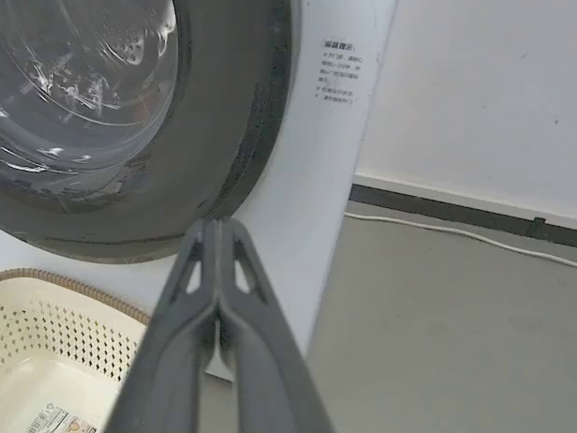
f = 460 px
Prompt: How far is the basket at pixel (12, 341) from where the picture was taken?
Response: 60.2 cm

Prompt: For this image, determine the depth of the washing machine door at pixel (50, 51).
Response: 43.9 cm

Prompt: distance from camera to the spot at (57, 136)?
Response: 48.8 cm

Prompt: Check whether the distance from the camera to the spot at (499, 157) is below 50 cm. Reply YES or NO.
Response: NO

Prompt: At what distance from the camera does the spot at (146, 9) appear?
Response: 38.8 cm

